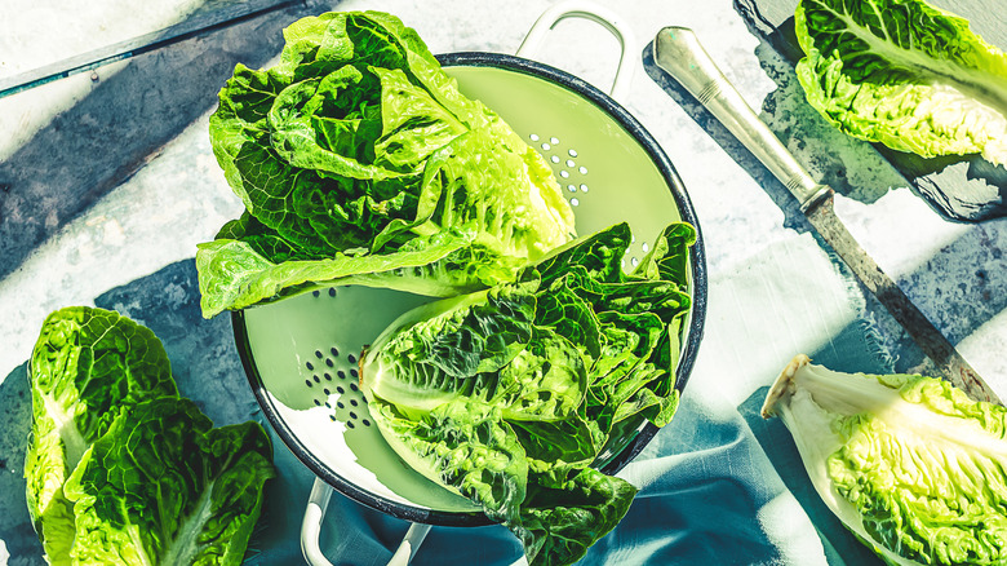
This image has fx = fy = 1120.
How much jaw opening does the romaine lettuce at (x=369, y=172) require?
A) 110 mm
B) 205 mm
A)
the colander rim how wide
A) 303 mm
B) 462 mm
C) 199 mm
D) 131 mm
C)
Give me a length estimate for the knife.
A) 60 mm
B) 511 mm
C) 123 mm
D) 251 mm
D)
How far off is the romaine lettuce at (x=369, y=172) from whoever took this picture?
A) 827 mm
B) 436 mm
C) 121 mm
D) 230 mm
B)
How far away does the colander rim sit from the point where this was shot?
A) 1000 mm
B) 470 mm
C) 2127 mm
B)
